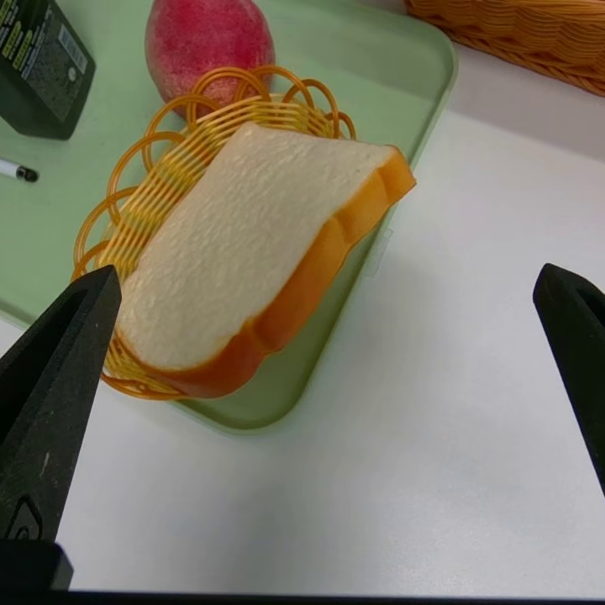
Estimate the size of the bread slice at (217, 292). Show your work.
Actual size ≈ 13.0 cm
Edge pixels: (152, 376), (338, 140)
Size in the image = √((338 - 152)² + (376 - 140)²) = 300 px
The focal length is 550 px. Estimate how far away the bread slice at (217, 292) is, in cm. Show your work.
Distance = focal length × actual size / size in the image = 550 × 13.0 / 300 = 23.8 cm
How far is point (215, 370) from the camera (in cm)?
21.4
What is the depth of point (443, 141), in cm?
31.9
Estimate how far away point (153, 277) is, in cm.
26.0
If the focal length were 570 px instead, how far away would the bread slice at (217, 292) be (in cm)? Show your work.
Distance = focal length × actual size / size in the image = 570 × 13.0 / 300 = 24.7 cm
